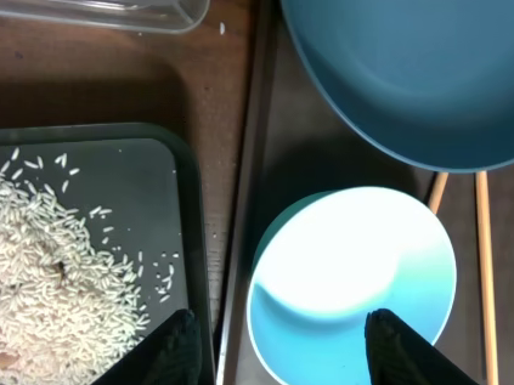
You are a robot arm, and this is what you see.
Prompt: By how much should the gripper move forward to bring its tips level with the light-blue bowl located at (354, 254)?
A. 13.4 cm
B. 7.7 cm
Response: A. 13.4 cm

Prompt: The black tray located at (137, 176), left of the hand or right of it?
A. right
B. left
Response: B. left

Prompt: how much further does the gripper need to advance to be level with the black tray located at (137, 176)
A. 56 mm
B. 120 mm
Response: B. 120 mm

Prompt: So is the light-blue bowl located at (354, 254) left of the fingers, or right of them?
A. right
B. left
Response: A. right

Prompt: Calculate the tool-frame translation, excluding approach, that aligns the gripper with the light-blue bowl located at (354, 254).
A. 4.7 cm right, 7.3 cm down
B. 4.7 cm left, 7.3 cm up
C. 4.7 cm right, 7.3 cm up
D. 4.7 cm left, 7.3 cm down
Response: A. 4.7 cm right, 7.3 cm down

